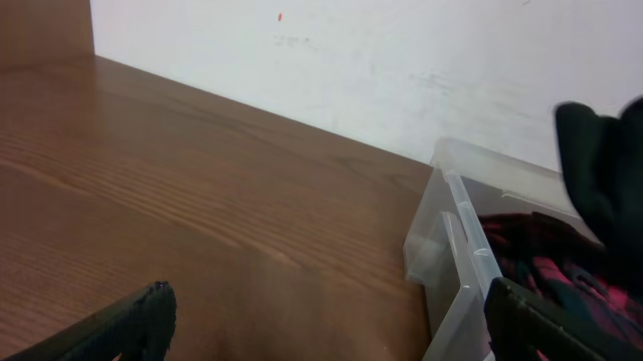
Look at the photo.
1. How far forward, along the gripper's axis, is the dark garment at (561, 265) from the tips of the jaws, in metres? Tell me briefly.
Roughly 0.134 metres.
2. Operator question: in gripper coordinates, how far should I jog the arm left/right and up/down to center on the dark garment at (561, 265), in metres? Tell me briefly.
Move 0.192 metres right and 0.104 metres down.
